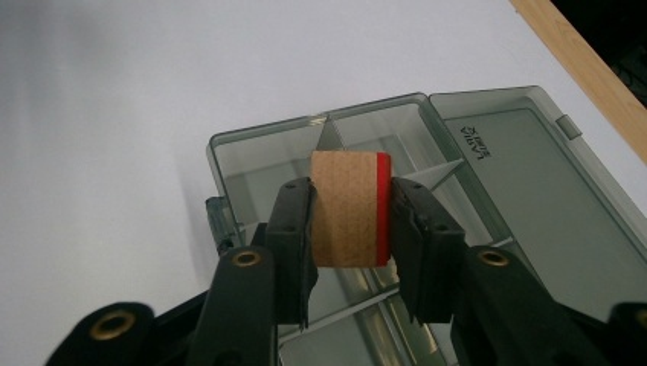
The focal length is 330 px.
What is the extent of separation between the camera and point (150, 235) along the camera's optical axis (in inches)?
6.85

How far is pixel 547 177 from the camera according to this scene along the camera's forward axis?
0.24 m

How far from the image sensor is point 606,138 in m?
0.28

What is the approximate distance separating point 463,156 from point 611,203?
146 millimetres

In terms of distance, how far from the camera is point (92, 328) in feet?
0.17

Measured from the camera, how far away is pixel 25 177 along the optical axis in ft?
0.57

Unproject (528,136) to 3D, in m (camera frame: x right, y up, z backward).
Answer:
(0.158, 0.036, -0.253)

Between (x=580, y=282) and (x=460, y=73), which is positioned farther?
(x=460, y=73)

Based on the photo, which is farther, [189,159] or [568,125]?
[568,125]

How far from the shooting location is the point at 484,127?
0.778ft

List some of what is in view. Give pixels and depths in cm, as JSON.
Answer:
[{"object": "small cardboard-brown roll", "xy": [345, 208], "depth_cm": 8.7}]

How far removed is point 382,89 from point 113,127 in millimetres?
184

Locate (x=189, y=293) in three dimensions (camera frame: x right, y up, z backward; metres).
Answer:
(-0.067, -0.056, -0.166)

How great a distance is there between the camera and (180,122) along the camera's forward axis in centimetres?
20.6

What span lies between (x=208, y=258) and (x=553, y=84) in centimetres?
32.5

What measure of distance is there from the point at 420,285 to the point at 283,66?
21.0cm

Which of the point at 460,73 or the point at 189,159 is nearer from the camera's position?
the point at 189,159

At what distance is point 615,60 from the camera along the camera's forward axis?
1152mm
